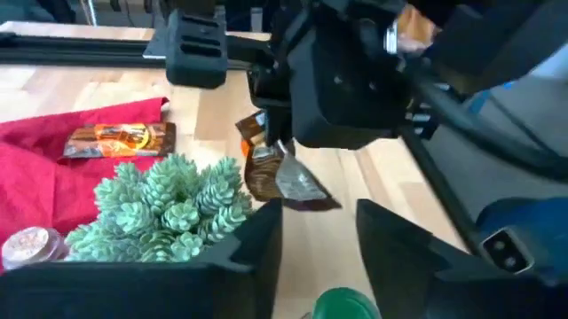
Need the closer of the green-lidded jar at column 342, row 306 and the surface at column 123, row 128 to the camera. That's the green-lidded jar at column 342, row 306.
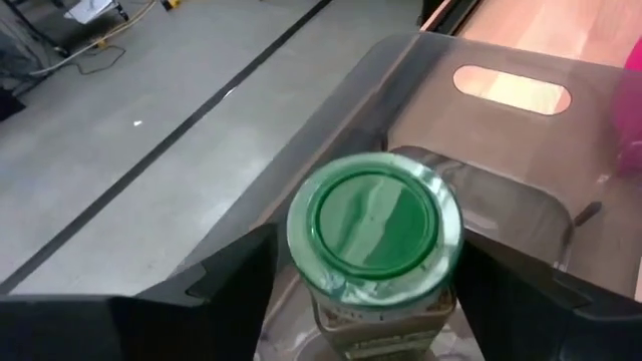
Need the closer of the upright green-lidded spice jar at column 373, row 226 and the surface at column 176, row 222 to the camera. That's the upright green-lidded spice jar at column 373, row 226.
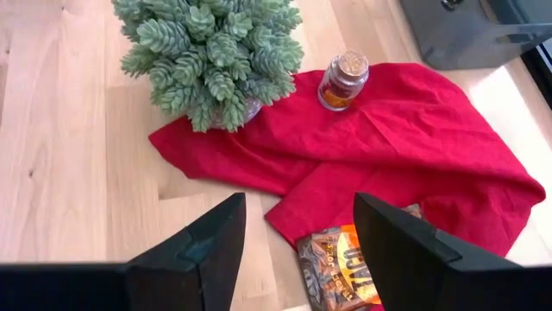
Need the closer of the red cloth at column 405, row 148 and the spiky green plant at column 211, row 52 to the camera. That's the spiky green plant.
